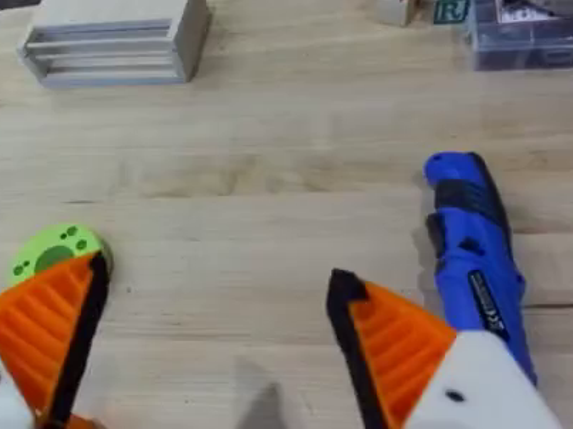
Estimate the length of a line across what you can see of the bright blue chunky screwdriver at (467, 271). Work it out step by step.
Real size ≈ 5.2 cm
Endpoints: (436, 278), (515, 262)
Size in pixels = sqrt((515 - 436)^2 + (278 - 262)^2) = 81 px
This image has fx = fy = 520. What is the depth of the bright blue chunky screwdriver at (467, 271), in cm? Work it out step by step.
Distance from the camera = focal length * real size / size in pixels = 520 * 5.2 / 81 = 33.4 cm
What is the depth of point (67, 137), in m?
0.553
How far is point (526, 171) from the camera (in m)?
0.416
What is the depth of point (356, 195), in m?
0.441
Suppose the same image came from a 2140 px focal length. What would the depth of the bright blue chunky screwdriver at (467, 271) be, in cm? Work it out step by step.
Distance from the camera = focal length * real size / size in pixels = 2140 * 5.2 / 81 = 137.4 cm
